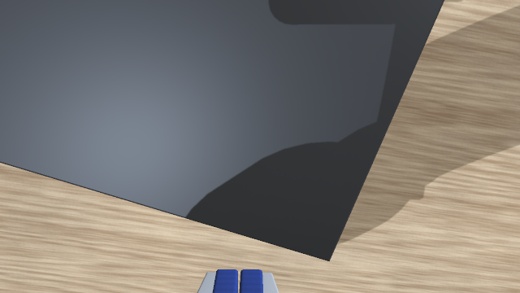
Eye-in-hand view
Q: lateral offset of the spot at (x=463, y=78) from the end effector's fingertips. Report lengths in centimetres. right: 10.2 centimetres
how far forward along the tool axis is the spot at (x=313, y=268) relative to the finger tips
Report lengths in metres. about 0.052 metres
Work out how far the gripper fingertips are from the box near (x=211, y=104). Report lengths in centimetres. about 6.6 centimetres
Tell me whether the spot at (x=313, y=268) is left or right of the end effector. right
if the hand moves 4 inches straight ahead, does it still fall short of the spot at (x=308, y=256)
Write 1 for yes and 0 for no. 0
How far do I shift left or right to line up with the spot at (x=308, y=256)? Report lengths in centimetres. right: 3.3 centimetres
